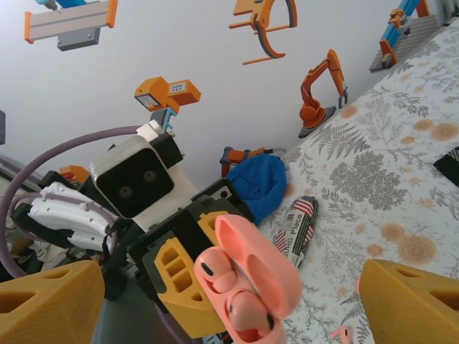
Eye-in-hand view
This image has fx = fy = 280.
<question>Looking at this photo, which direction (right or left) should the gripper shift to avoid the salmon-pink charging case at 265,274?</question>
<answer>Left.</answer>
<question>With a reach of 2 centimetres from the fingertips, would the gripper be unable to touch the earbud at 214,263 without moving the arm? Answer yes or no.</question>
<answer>Yes.</answer>
